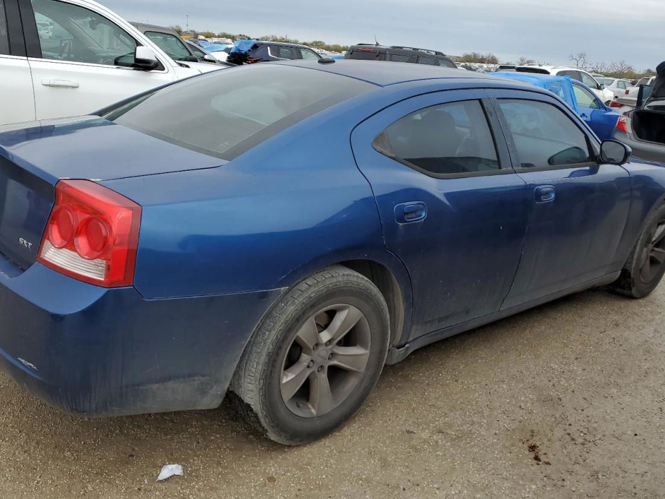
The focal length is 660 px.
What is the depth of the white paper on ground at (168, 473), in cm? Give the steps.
Endpoints: (156, 478), (183, 470)
Real size ≈ 10.9 cm
Size in the image = √((183 − 156)² + (478 − 470)²) = 28 px
Depth = focal length × real size / size in the image = 660 × 10.9 / 28 = 256.9 cm
